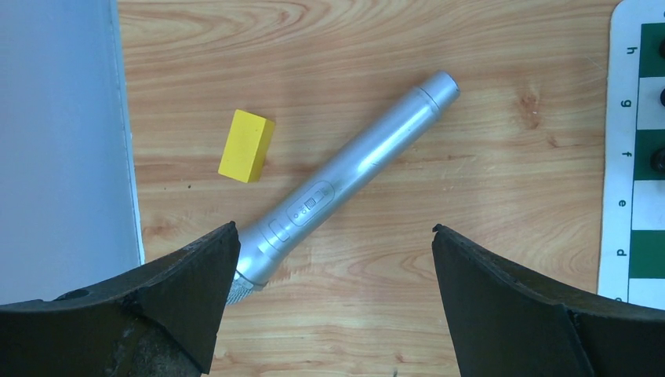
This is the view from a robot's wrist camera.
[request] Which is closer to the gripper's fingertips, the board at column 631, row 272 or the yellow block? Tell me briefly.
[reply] the yellow block
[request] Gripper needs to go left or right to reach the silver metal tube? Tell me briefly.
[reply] Left.
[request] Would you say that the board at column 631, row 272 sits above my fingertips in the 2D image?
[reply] No.
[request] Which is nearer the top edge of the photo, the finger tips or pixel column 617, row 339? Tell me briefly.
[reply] The finger tips are nearer the top of the photo than pixel column 617, row 339.
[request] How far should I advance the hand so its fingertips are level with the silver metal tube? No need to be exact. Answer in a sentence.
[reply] The silver metal tube is 5 cm ahead.
